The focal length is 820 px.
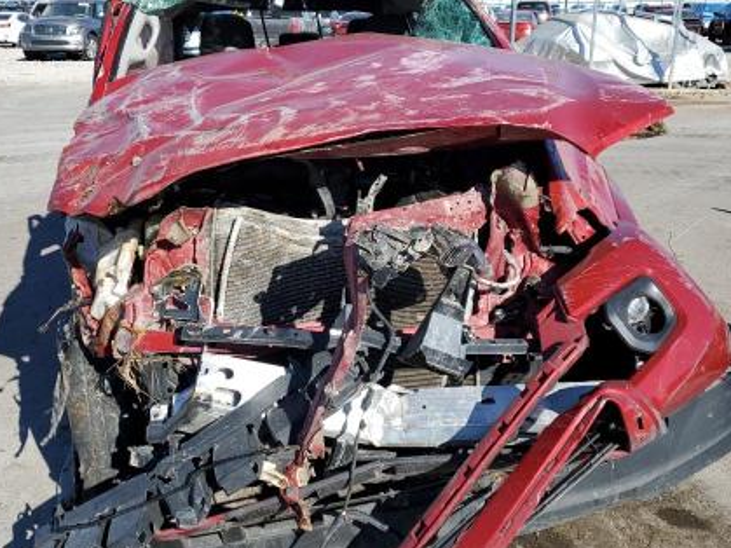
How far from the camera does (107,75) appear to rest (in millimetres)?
4370

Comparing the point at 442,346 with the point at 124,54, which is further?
the point at 124,54

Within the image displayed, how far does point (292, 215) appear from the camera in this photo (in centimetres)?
311

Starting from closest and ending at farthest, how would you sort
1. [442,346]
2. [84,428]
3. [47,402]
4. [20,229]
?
[442,346]
[84,428]
[47,402]
[20,229]

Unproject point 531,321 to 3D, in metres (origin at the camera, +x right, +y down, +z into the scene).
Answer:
(0.51, 0.15, 2.55)

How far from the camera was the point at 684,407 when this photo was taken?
8.13ft

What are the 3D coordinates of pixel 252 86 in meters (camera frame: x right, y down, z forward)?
(-0.43, -0.71, 3.09)

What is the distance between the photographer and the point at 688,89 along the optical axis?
1648 cm

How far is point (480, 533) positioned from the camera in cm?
176

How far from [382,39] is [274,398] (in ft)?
6.77

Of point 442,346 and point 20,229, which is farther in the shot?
point 20,229

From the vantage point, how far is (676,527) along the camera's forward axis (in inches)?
120

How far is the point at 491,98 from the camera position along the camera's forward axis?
2575 millimetres

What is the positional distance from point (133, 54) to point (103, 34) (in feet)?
0.91

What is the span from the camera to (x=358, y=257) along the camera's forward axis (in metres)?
2.35

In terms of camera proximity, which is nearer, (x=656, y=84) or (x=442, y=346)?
(x=442, y=346)

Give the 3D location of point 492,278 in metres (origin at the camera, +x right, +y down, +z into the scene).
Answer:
(0.40, 0.01, 2.65)

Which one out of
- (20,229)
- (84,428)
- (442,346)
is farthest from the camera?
(20,229)

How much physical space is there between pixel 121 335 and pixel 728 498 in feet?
7.74

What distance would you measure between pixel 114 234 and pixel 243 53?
1.39 metres

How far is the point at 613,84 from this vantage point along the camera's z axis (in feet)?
9.84

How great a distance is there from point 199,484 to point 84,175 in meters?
1.16

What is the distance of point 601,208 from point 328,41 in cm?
164
